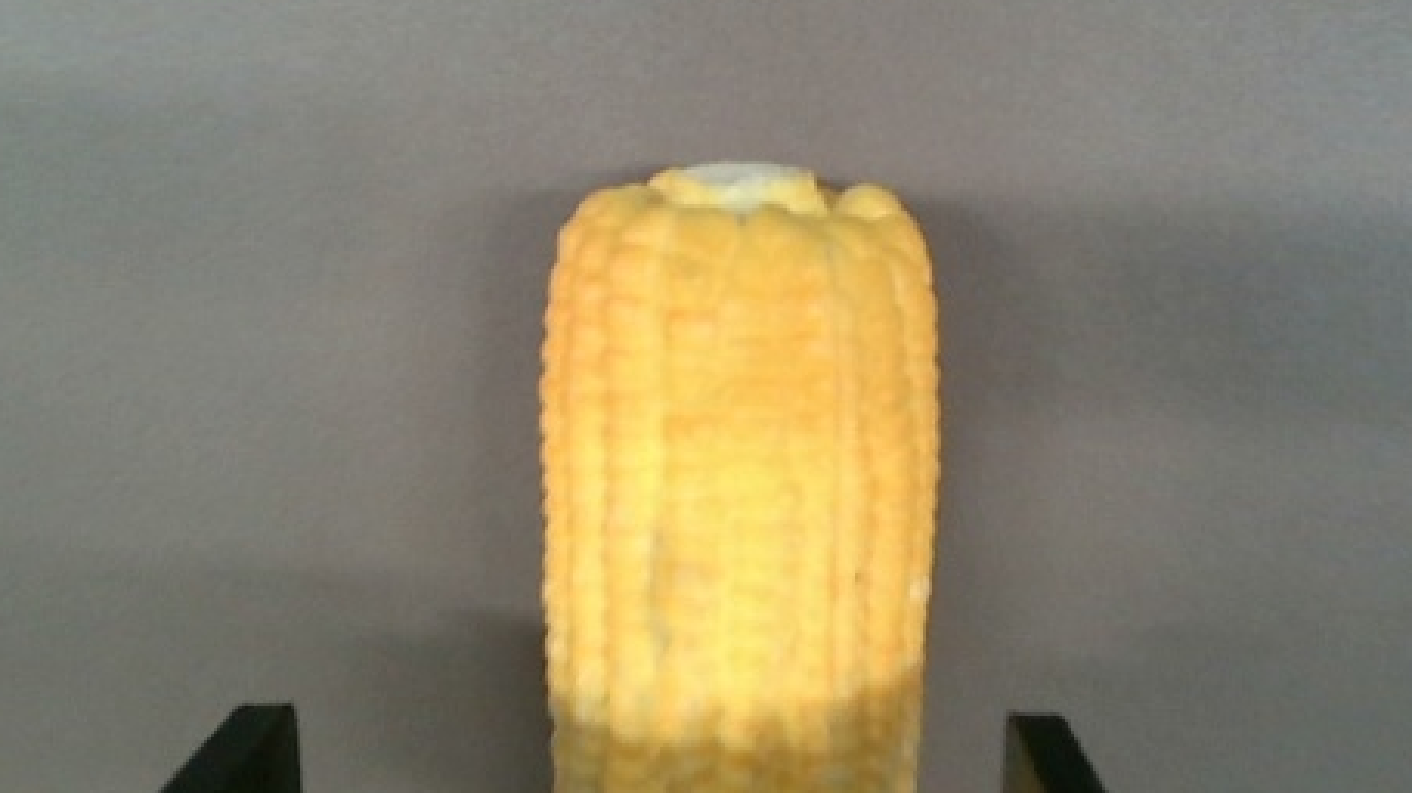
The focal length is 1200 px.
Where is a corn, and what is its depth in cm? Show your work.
Location: (738, 354)
Endpoints: (546, 605), (924, 605)
Size in pixels = 924 - 546 = 378 px
Real size: about 4.7 cm
Distance from the camera = focal length * real size / size in pixels = 1200 * 4.7 / 378 = 14.9 cm
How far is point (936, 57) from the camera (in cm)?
17.3
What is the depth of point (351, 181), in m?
0.177
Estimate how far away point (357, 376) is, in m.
0.182
